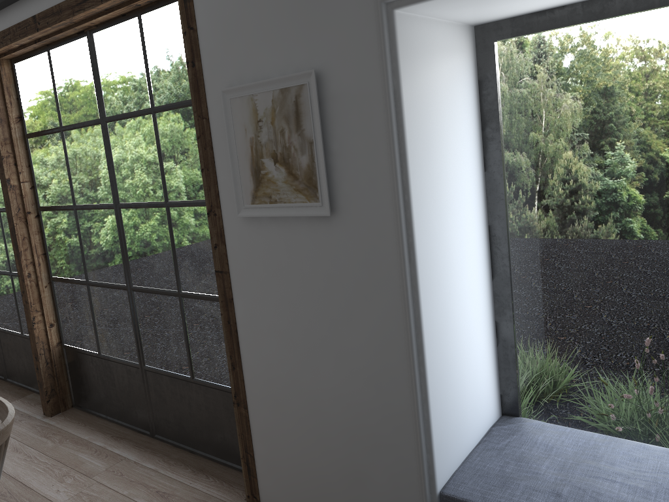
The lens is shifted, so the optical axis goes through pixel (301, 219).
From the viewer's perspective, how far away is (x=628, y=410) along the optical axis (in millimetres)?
2005

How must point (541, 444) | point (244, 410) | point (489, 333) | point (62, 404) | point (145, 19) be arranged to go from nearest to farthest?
point (541, 444), point (489, 333), point (244, 410), point (145, 19), point (62, 404)

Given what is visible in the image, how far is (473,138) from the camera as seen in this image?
2088 millimetres

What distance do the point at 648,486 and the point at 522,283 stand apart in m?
0.74

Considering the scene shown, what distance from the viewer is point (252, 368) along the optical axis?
230 centimetres

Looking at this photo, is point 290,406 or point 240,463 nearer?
point 290,406

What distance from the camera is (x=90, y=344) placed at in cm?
337

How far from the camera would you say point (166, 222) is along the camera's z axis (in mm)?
2713

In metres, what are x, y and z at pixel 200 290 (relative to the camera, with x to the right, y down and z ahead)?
(-0.46, 0.32, 2.65)

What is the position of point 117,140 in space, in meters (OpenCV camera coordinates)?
(-0.90, -0.39, 2.84)

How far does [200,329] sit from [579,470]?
1.63 metres

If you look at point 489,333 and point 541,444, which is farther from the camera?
point 489,333

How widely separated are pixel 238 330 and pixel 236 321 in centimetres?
4

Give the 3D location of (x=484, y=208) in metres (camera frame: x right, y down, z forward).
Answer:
(0.69, -0.04, 2.17)

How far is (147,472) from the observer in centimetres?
278

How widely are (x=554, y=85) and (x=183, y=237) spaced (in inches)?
65.1

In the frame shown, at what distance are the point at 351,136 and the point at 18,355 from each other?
3.29 meters

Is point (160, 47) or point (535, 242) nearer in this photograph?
point (535, 242)

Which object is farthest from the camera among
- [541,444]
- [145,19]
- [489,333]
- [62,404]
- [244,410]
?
[62,404]

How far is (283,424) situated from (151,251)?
3.59 feet

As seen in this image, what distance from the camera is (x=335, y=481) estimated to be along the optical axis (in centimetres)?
212

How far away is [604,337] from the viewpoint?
2.01 m

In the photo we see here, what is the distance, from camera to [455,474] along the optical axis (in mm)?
1941
